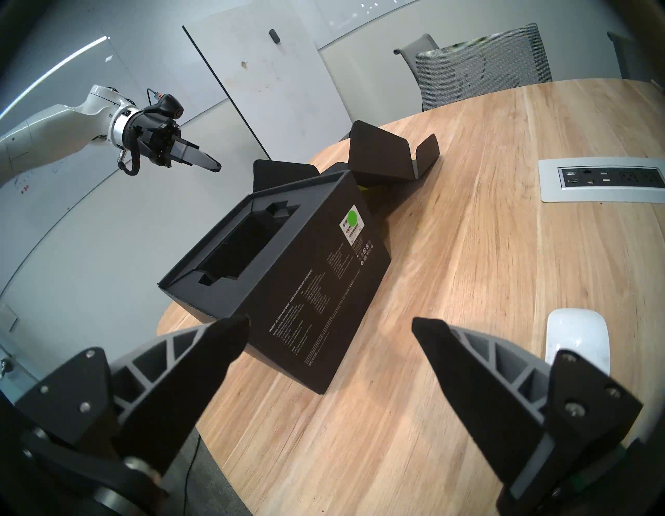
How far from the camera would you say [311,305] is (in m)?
0.258

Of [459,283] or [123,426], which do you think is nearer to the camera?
[123,426]

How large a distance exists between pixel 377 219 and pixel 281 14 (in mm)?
2584

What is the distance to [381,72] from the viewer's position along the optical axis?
2.289 metres

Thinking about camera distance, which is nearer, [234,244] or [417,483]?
[417,483]

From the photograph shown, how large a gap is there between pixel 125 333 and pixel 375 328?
1.973 m

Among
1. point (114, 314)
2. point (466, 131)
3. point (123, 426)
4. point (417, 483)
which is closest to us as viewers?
point (123, 426)

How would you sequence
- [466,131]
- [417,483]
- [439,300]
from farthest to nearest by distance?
1. [466,131]
2. [439,300]
3. [417,483]

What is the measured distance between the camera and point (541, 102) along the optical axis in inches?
20.03

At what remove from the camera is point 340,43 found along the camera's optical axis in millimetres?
2251

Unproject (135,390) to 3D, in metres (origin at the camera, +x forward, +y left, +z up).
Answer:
(0.060, 0.054, -0.039)

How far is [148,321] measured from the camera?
165.1cm

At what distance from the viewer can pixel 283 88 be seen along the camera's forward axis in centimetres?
202.9

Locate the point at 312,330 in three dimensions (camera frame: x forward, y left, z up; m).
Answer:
(0.259, 0.018, -0.083)

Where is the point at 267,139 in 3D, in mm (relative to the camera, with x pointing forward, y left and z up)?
(1957, 494, 889)

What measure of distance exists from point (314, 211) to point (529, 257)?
0.830ft

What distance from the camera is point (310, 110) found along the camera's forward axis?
2.256 metres

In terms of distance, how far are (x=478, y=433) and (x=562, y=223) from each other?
338 millimetres

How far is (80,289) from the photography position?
1.333 metres

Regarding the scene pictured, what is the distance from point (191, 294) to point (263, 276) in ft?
0.338

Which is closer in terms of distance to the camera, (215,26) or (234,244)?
(234,244)

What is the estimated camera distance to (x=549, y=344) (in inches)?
7.42

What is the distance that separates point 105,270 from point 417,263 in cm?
193.0
